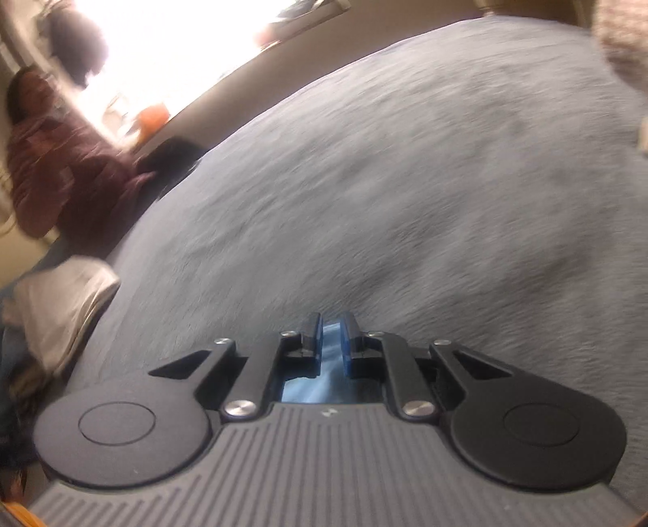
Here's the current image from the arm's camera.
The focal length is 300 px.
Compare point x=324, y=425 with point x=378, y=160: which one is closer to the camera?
point x=324, y=425
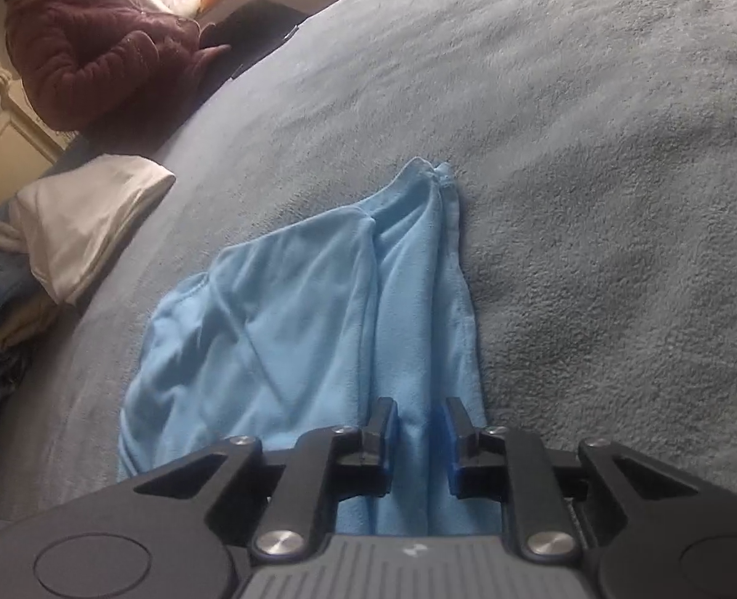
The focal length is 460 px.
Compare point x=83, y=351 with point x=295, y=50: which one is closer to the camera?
point x=83, y=351
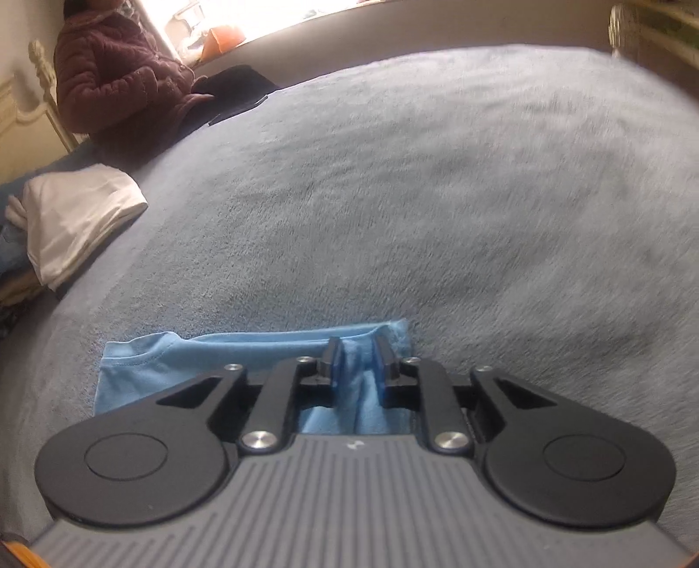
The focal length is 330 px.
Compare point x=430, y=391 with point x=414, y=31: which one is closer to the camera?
point x=430, y=391
